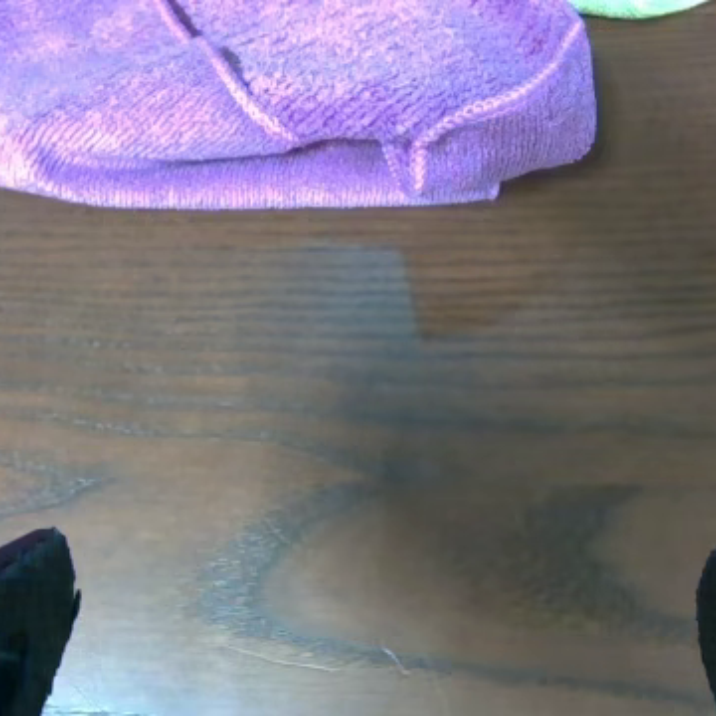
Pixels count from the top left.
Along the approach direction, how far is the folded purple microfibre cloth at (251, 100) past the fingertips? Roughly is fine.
0.13 m.
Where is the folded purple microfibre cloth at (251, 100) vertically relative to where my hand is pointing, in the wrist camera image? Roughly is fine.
0.06 m up.
